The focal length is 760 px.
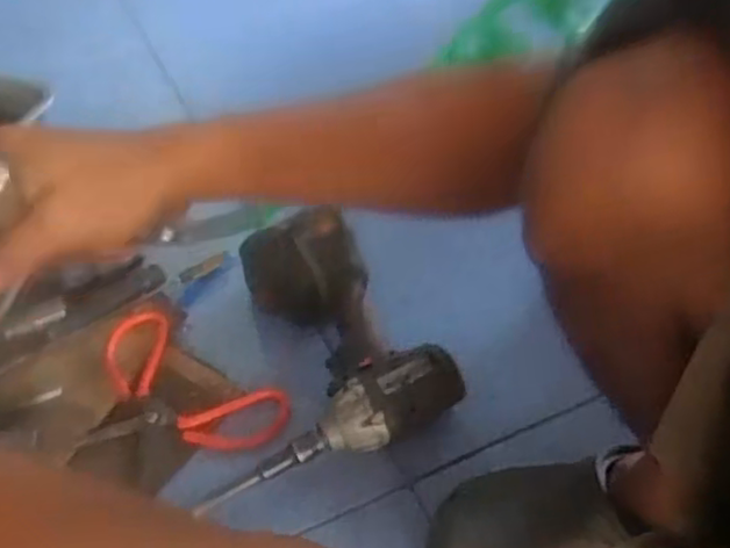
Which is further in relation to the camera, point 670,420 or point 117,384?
point 117,384

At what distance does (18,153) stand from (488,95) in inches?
9.41

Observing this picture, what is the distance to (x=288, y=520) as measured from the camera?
630 mm

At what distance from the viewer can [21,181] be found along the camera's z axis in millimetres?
348

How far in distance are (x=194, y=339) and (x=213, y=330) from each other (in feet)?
0.069

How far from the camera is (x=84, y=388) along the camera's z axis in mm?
709

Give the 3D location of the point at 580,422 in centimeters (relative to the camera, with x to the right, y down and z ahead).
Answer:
(19.8, 13.6, 70.1)

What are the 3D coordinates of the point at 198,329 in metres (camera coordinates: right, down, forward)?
(-0.168, 0.056, 0.770)

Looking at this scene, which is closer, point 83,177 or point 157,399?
point 83,177

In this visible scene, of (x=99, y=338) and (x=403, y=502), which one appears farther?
(x=99, y=338)

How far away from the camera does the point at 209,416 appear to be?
0.698 m

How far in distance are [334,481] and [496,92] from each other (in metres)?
0.379

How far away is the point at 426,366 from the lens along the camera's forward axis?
66.4 cm

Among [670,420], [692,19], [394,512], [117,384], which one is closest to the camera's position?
[692,19]

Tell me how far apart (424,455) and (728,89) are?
1.619ft

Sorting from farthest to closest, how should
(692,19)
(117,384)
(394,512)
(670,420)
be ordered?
1. (117,384)
2. (394,512)
3. (670,420)
4. (692,19)

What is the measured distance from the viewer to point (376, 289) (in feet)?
2.617

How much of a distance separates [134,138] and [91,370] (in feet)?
1.291

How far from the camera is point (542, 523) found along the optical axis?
56.2cm

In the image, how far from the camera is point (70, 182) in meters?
0.356

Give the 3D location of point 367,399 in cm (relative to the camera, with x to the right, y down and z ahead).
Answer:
(0.2, 10.7, 64.5)

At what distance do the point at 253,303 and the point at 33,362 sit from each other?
0.216 m

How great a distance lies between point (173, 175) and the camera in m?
0.383
